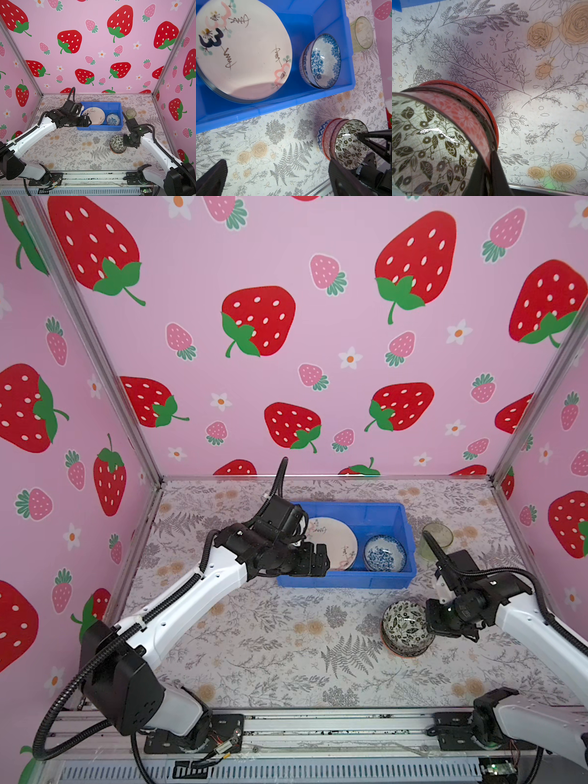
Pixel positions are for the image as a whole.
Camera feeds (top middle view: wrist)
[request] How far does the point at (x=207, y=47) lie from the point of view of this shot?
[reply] 7.4 inches.
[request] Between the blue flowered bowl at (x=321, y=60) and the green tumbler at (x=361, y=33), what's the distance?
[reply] 5.0 inches.
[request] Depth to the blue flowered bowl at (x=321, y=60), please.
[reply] 12.8 inches.
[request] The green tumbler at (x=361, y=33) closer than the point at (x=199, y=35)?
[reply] No.
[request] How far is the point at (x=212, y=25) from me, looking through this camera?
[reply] 7.7 inches.
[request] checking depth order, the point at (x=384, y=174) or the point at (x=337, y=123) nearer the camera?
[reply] The point at (x=337, y=123).
